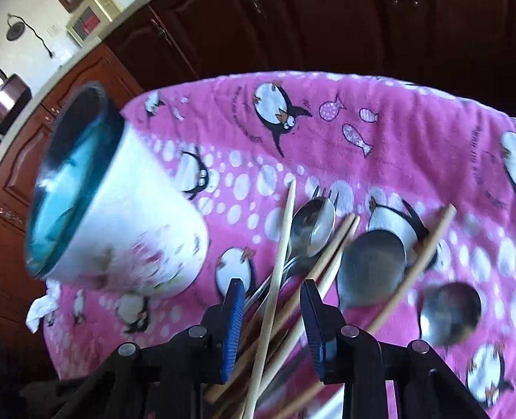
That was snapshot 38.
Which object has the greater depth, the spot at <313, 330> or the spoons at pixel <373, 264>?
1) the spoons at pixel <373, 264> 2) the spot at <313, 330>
1) the spoons at pixel <373, 264>
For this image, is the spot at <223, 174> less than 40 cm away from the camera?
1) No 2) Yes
2) Yes
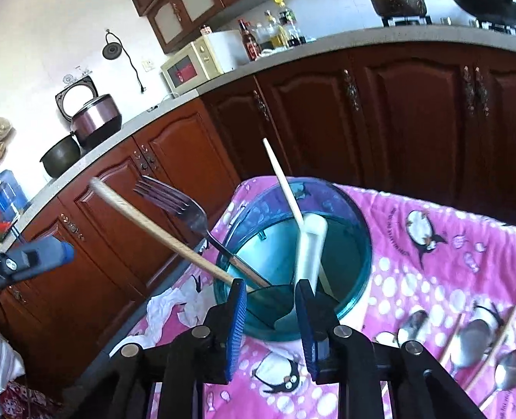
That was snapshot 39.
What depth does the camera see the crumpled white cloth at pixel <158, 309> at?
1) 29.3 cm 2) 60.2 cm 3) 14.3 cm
1) 29.3 cm
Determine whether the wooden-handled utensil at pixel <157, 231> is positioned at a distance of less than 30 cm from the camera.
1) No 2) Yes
2) Yes
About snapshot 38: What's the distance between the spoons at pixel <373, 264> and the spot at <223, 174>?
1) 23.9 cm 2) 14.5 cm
2) 14.5 cm
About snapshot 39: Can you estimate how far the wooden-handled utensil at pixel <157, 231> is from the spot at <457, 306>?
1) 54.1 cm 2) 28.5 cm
2) 28.5 cm
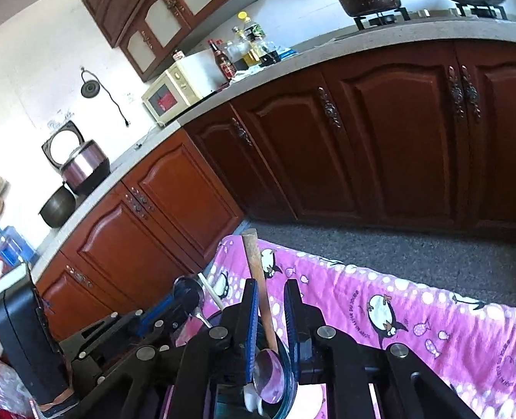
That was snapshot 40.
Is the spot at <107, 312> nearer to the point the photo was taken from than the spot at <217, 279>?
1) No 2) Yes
1) No
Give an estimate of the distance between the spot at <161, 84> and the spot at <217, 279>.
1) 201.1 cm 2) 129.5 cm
2) 129.5 cm
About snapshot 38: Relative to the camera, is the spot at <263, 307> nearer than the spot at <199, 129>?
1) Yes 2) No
1) Yes
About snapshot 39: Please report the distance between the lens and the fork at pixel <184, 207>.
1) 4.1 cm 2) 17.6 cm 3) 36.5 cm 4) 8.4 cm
2) 17.6 cm
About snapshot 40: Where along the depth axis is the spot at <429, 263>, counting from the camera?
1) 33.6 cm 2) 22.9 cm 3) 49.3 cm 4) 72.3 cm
4) 72.3 cm
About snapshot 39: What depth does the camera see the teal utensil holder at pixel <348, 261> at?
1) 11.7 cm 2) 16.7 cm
2) 16.7 cm
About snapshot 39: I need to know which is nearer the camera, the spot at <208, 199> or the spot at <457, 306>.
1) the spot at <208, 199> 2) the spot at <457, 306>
2) the spot at <457, 306>
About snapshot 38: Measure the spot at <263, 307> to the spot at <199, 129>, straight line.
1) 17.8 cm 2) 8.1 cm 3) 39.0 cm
1) 17.8 cm
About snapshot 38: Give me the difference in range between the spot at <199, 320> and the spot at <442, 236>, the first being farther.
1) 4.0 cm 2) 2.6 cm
1) 4.0 cm
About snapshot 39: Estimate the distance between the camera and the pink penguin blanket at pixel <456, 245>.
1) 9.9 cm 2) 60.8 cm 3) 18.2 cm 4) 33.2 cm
3) 18.2 cm
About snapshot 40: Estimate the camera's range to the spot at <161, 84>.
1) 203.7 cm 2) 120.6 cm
2) 120.6 cm
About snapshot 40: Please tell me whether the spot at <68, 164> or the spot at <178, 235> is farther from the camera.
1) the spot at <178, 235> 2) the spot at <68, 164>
1) the spot at <178, 235>
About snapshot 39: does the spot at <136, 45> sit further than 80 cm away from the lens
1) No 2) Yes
2) Yes
